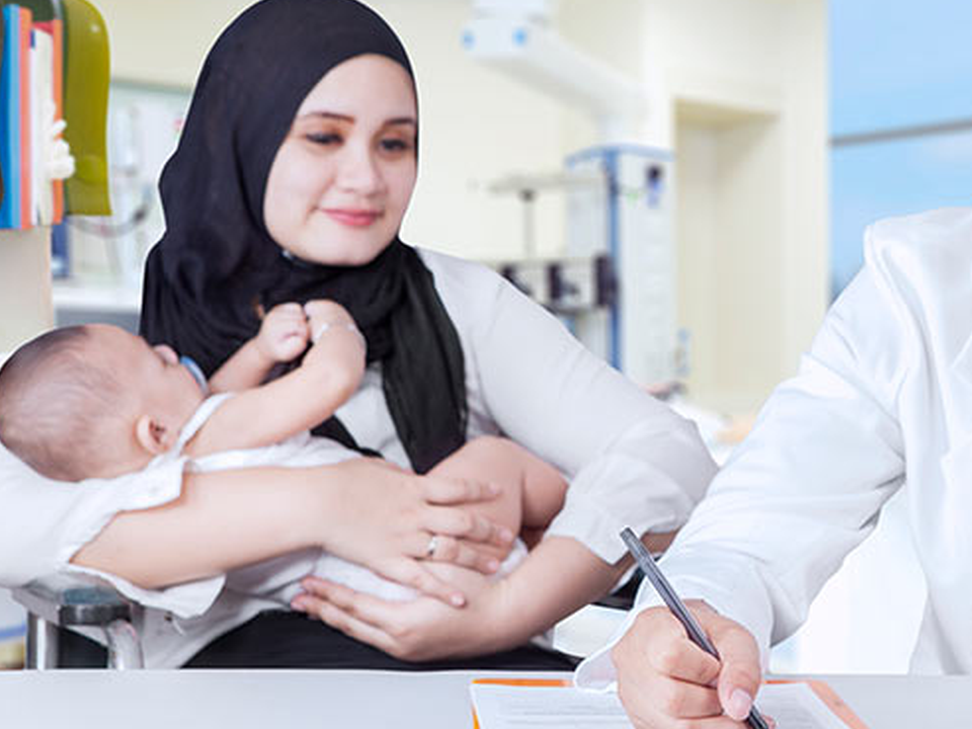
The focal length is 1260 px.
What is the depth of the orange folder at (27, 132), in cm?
119.7
